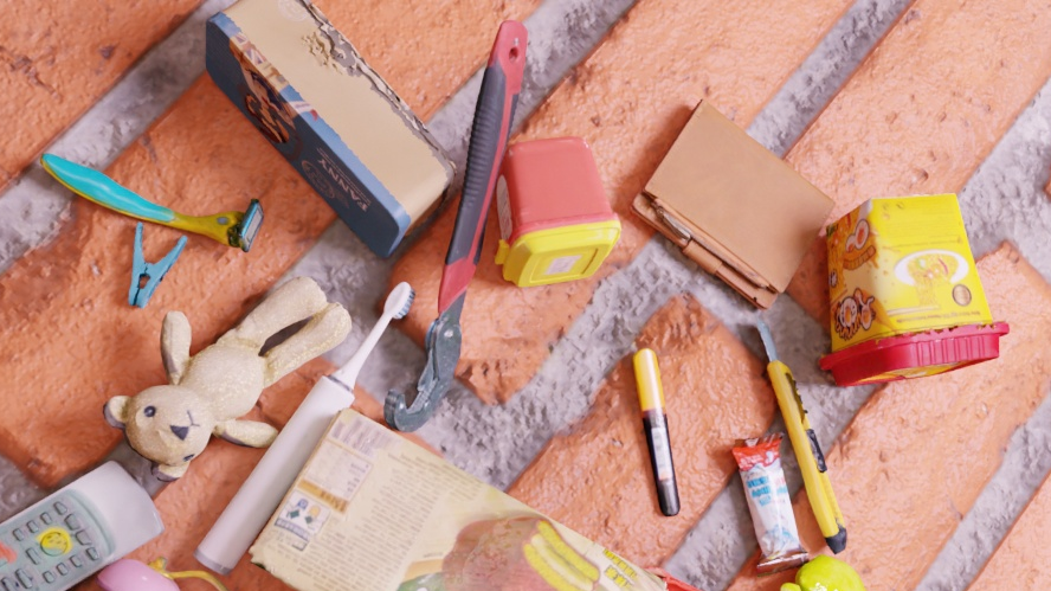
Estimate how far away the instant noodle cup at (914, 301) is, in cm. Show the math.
Endpoints: (911, 196), (911, 378)
True span ≈ 13.4 cm
Span in pixels = 378 − 196 = 182 px
Focal length ≈ 1090 px
Distance from the camera = focal length × true span ÷ span in pixels = 1090 × 13.4 ÷ 182 = 80.3 cm
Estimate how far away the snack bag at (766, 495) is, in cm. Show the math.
Endpoints: (754, 438), (784, 570)
True span ≈ 10.0 cm
Span in pixels = √((784 − 754)² + (570 − 438)²) = 135 px
Distance from the camera = focal length × true span ÷ span in pixels = 1090 × 10.0 ÷ 135 = 80.7 cm
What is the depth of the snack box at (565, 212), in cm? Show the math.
Endpoints: (558, 137), (557, 283)
True span ≈ 9.9 cm
Span in pixels = √((558 − 557)² + (283 − 137)²) = 146 px
Distance from the camera = focal length × true span ÷ span in pixels = 1090 × 9.9 ÷ 146 = 73.9 cm
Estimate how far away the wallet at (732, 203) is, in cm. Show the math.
Endpoints: (665, 154), (801, 261)
True span ≈ 12.9 cm
Span in pixels = √((801 − 665)² + (261 − 154)²) = 173 px
Distance from the camera = focal length × true span ÷ span in pixels = 1090 × 12.9 ÷ 173 = 81.3 cm
